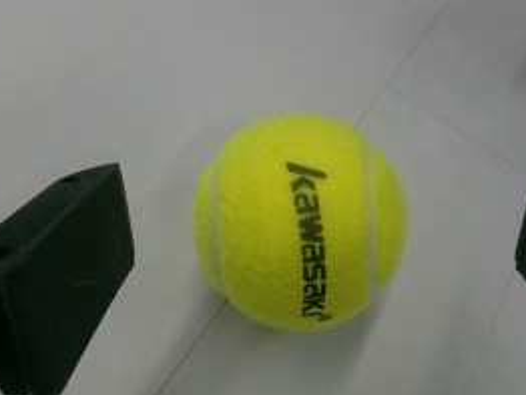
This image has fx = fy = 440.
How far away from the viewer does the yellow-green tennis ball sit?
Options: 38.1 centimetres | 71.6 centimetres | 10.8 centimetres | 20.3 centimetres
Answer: 10.8 centimetres
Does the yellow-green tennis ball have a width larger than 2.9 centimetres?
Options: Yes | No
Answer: Yes
